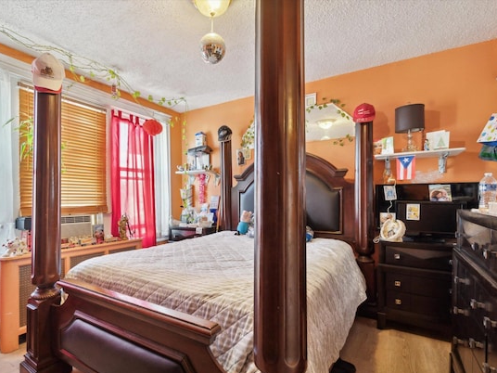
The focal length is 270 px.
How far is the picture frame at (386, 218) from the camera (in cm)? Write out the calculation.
Edges: (379, 218), (396, 218)
Actual size ≈ 16.9 cm
Size in the image = 396 - 379 = 17 px
Depth = focal length × actual size / size in the image = 270 × 16.9 / 17 = 268.4 cm
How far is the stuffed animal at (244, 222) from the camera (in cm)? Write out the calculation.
Edges: (249, 211), (240, 235)
Actual size ≈ 29.6 cm
Size in the image = √((249 - 240)² + (235 - 211)²) = 26 px
Depth = focal length × actual size / size in the image = 270 × 29.6 / 26 = 307.4 cm
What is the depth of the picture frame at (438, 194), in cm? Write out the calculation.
Edges: (429, 192), (451, 192)
Actual size ≈ 21.3 cm
Size in the image = 451 - 429 = 22 px
Depth = focal length × actual size / size in the image = 270 × 21.3 / 22 = 261.4 cm
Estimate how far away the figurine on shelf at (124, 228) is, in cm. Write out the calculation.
Edges: (122, 215), (125, 239)
Actual size ≈ 30.4 cm
Size in the image = √((125 - 122)² + (239 - 215)²) = 24 px
Depth = focal length × actual size / size in the image = 270 × 30.4 / 24 = 342.0 cm
